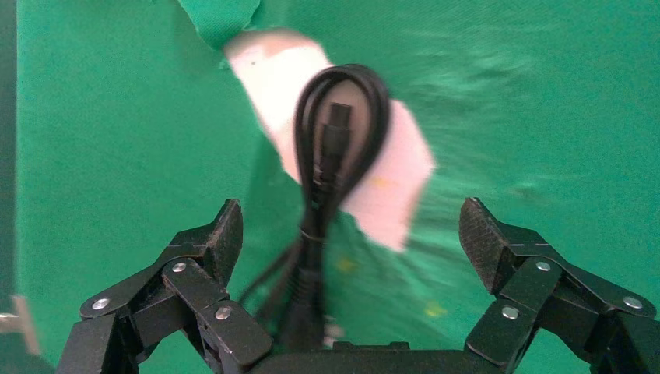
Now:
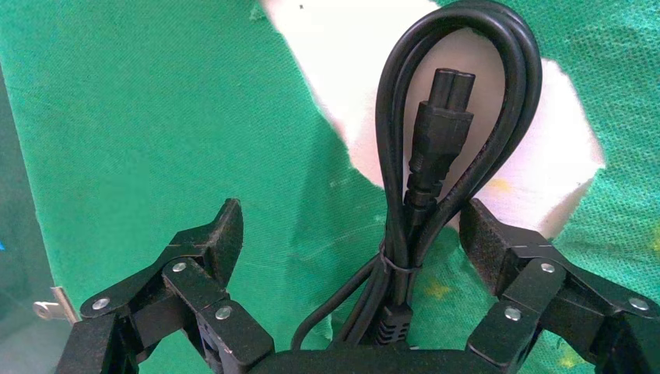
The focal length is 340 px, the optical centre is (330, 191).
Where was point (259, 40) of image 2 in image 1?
[223, 82]
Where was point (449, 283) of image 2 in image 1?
[351, 255]
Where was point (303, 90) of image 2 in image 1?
[251, 117]
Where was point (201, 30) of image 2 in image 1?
[183, 74]
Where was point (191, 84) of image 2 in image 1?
[171, 111]
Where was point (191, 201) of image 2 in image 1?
[161, 202]
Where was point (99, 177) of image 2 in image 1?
[83, 185]
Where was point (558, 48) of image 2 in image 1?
[400, 94]
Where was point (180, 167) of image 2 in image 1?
[155, 175]
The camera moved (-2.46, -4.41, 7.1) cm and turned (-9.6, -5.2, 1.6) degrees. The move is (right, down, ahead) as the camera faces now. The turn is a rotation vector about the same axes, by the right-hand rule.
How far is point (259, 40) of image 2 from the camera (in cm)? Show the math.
Same point in image 1: (223, 82)
Lens distortion: small
With the camera's turn undone = (223, 82) rotated by (9.6, 5.2, -1.6) degrees = (246, 22)
Disparity in y = 22 - 40 = -18 px
Pixels from centre = 22 - 191 = -169 px
Depth = (focal length · move down - pixels from centre · move ahead) / disparity = (340 · (-4.41) - (-169) · 7.1) / (-18) = (-1499.4 - (-1199.9)) / (-18) = -299.5 / (-18) = 16.6 cm
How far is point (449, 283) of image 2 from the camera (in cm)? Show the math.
Same point in image 1: (351, 255)
Lens distortion: small
With the camera's turn undone = (351, 255) rotated by (9.6, 5.2, -1.6) degrees = (383, 197)
Disparity in y = 197 - 283 = -86 px
Pixels from centre = 197 - 191 = 6 px
Depth = (focal length · move down - pixels from centre · move ahead) / disparity = (340 · (-4.41) - 6 · 7.1) / (-86) = (-1499.4 - 42.6) / (-86) = -1542 / (-86) = 17.9 cm
